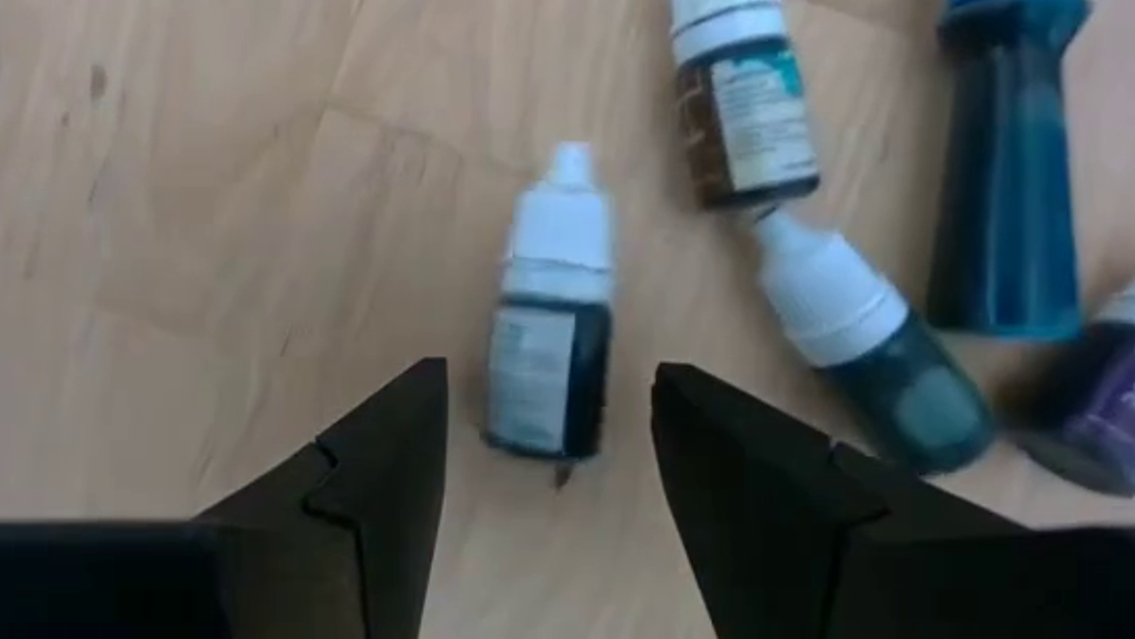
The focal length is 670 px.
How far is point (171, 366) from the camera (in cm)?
10.3
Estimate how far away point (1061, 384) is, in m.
0.108
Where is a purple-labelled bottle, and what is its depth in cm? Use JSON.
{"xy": [1082, 413], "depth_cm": 10.2}
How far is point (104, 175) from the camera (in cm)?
10.3
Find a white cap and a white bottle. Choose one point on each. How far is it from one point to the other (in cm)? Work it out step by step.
White cap: at (841, 308), depth ≈ 9.7 cm
White bottle: at (555, 310), depth ≈ 10.0 cm
Difference across the image ≈ 4.1 cm
Depth difference = 10.0 - 9.7 = 0.3 cm
Distance = √(difference across the image² + depth difference²) = √(4.1² + 0.3²) = 4.1 cm
